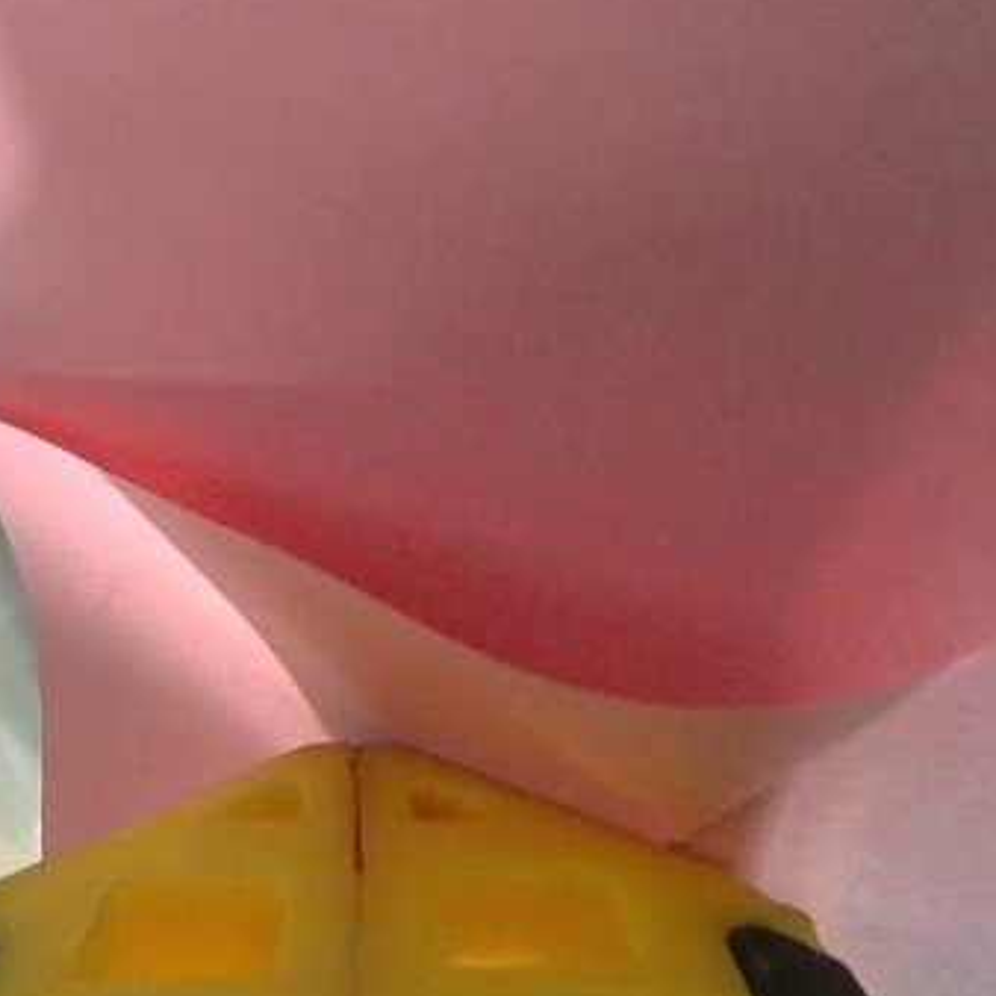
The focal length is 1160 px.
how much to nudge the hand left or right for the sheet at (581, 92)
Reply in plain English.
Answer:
My estimate is 1.1 centimetres to the right.
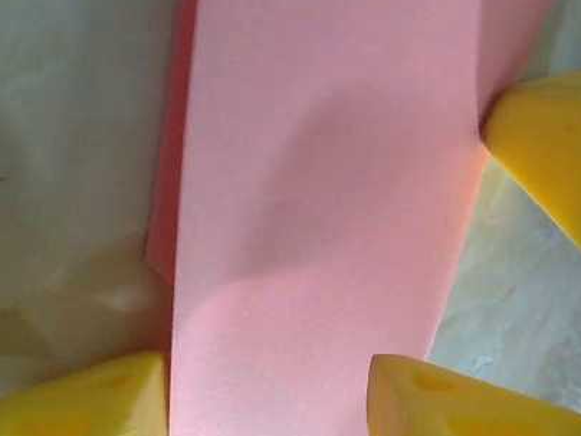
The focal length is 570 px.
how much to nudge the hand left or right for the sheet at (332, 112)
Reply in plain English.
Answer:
My estimate is 1.1 centimetres to the right.
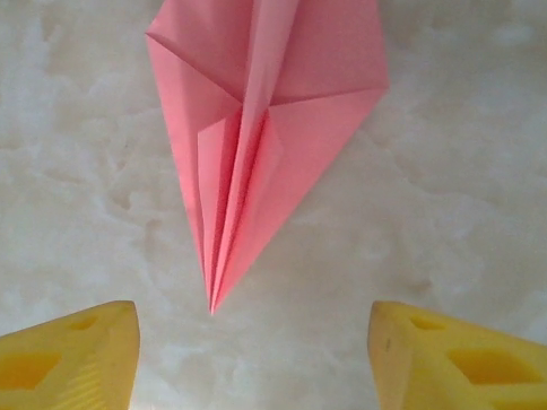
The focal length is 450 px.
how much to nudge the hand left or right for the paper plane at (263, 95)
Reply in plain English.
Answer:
My estimate is 0.5 centimetres to the right.
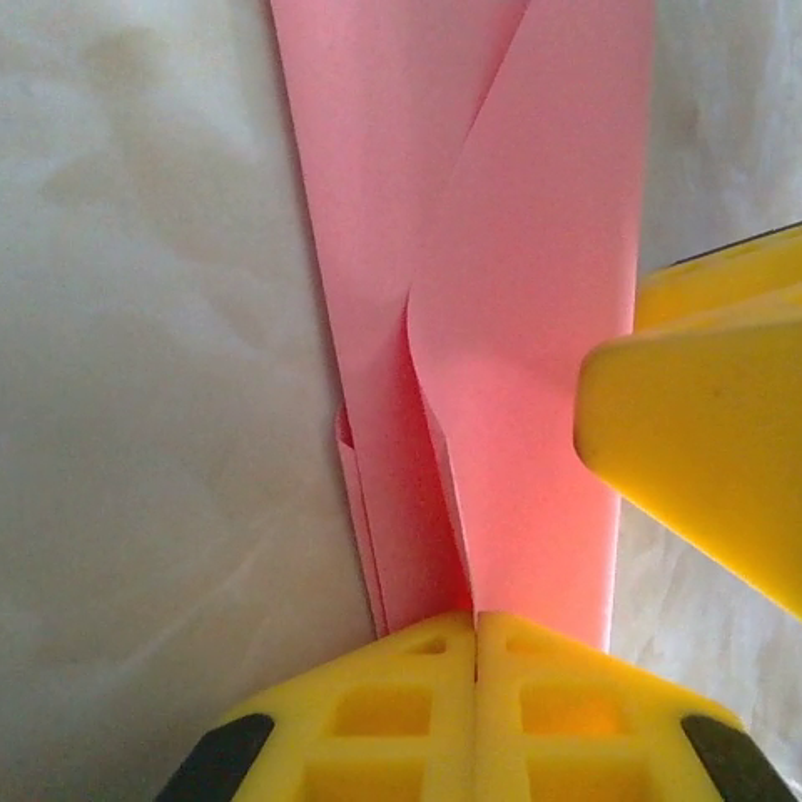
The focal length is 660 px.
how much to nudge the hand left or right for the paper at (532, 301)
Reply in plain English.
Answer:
My estimate is 0.8 centimetres to the right.
